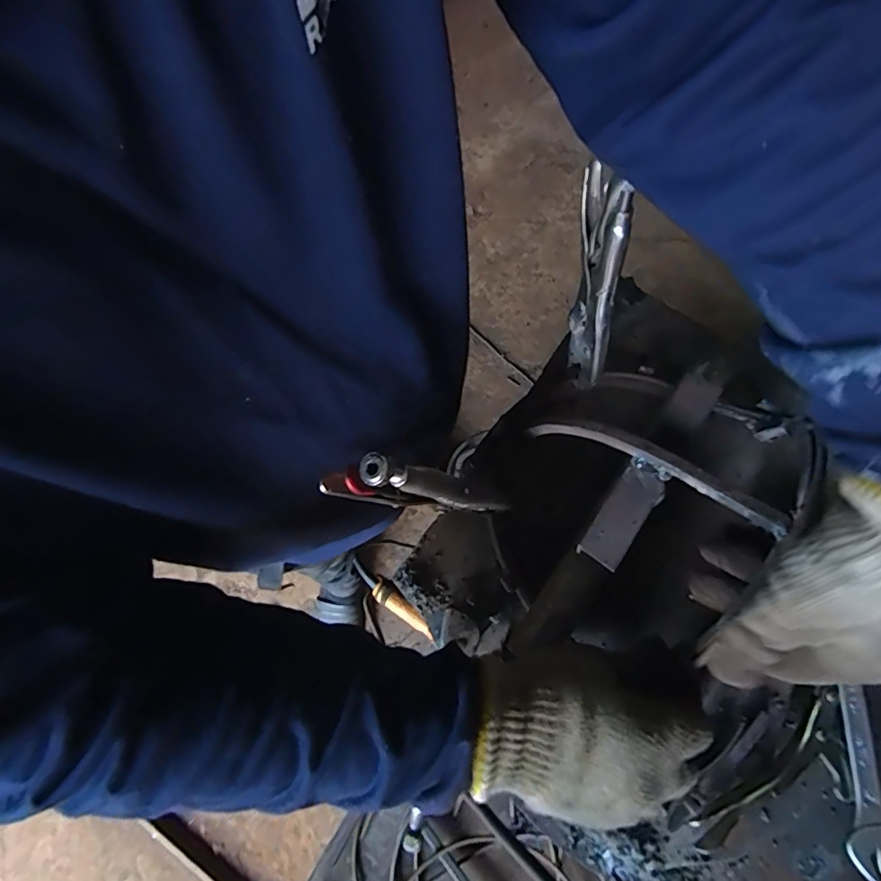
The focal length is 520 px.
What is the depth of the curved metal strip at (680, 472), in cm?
34.0
